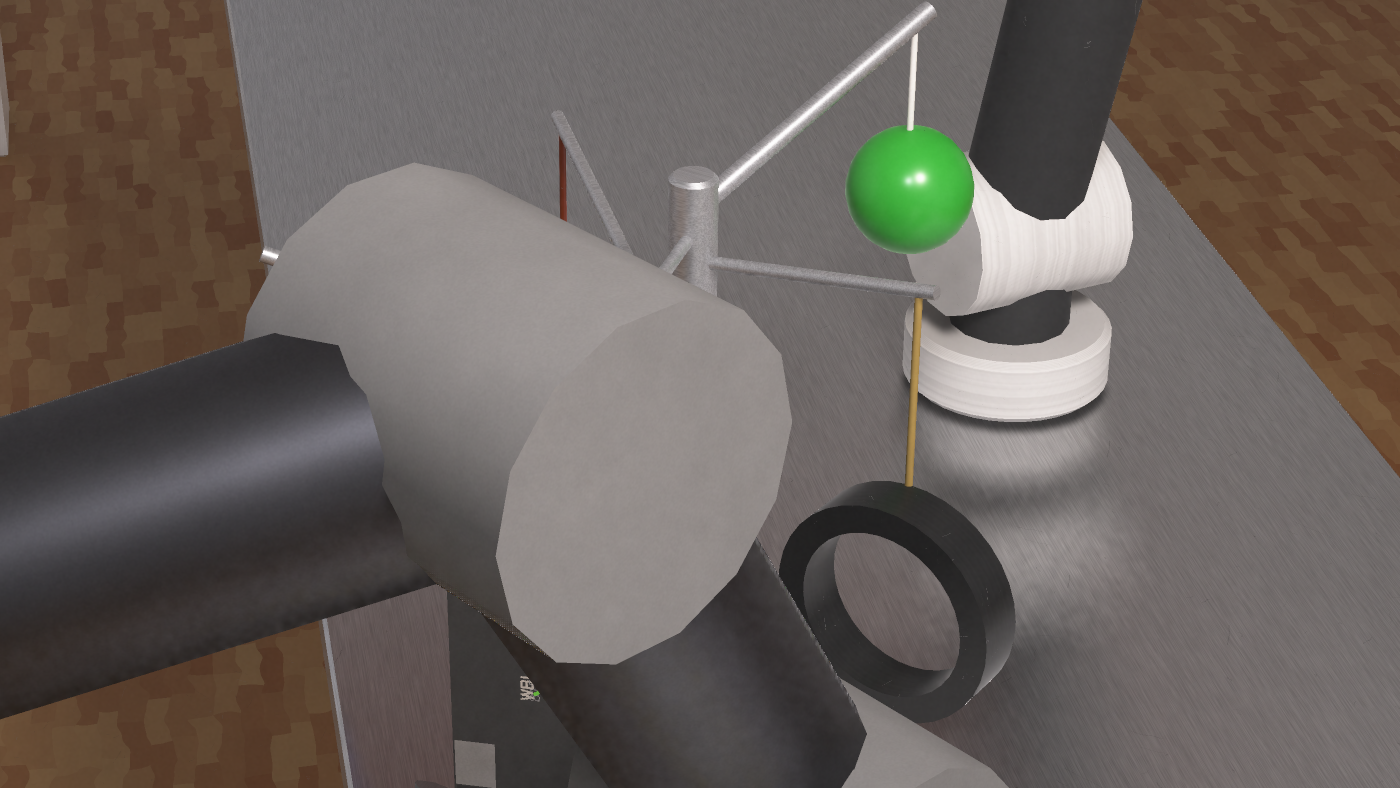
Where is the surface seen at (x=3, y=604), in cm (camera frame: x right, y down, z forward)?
(-16.7, 5.1, 68.8)

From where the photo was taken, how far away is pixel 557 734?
1014 millimetres

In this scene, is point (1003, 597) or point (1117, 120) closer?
point (1003, 597)

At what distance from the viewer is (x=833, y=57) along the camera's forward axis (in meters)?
1.903

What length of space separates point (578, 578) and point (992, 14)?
1.347 metres

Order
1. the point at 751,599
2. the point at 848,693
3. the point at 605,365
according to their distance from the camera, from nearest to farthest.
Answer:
1. the point at 605,365
2. the point at 751,599
3. the point at 848,693

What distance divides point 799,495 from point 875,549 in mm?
60

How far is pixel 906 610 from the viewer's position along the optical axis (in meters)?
1.323

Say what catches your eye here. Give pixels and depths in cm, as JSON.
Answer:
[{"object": "ball", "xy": [909, 189], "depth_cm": 123.1}]

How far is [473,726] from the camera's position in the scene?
1.019 meters

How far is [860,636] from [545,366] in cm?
58.7

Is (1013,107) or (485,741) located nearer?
(485,741)

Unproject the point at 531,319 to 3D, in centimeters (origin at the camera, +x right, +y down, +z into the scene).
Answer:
(-3.9, -1.7, 67.0)

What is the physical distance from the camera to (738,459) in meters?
0.708

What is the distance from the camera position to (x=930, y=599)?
1.332 meters

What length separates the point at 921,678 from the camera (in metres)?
1.207

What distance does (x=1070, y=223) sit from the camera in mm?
1444

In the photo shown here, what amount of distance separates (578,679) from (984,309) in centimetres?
73.8
